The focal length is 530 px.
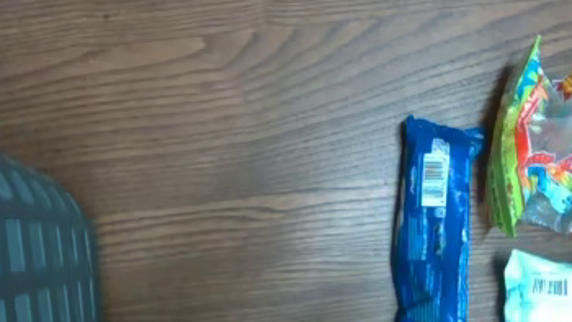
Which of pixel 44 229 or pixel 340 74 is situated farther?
pixel 340 74

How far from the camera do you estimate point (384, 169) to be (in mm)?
385

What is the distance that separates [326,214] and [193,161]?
0.103 meters

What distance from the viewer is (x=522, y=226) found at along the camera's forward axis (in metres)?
0.372

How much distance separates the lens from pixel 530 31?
1.284 ft

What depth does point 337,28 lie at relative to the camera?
1.317 feet

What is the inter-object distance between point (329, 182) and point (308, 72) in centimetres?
8.2

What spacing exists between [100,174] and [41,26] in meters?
0.116

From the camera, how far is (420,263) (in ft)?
1.131

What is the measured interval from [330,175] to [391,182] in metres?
0.044

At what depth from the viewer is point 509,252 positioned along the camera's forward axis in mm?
370

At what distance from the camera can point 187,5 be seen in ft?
1.348

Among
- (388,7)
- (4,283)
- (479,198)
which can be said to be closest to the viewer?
(4,283)

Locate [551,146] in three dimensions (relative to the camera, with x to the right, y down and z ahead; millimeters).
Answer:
(182, -11, 345)

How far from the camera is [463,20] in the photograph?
0.396m

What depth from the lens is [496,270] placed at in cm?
36.9

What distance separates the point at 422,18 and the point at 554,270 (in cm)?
20.7

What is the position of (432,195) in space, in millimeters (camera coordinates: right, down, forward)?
(99, 23, 349)

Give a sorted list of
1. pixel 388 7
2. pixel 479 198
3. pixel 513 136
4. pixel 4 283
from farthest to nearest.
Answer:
pixel 388 7
pixel 479 198
pixel 513 136
pixel 4 283

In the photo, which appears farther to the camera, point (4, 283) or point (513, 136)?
point (513, 136)

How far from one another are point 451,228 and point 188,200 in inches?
7.33

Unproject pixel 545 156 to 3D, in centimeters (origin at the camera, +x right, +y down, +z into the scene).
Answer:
(17.7, -0.4, 34.4)
